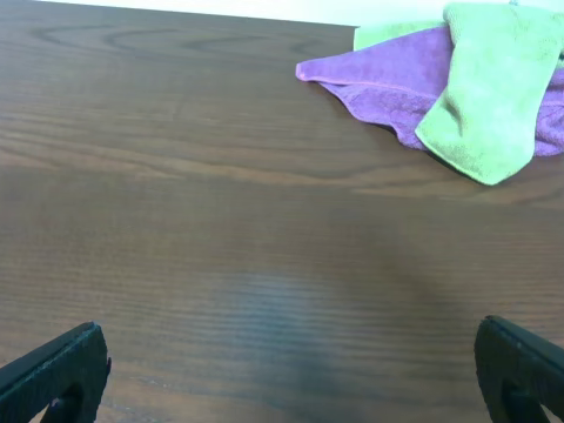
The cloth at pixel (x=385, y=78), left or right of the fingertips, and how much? right 10.4 cm
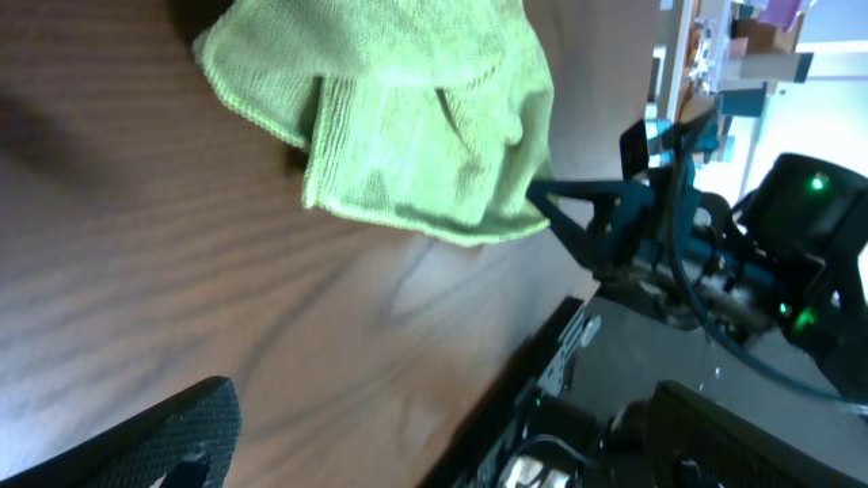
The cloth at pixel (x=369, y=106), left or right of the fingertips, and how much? left 2.8 cm
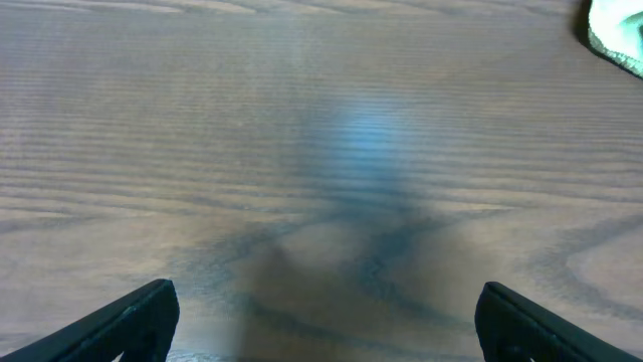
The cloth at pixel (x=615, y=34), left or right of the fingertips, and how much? right 23.1 cm
